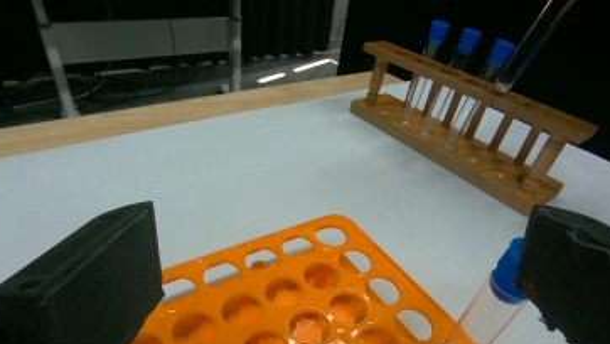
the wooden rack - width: 8.6cm
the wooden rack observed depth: 35.3cm
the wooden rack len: 21.7cm
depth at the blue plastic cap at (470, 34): 34.0cm
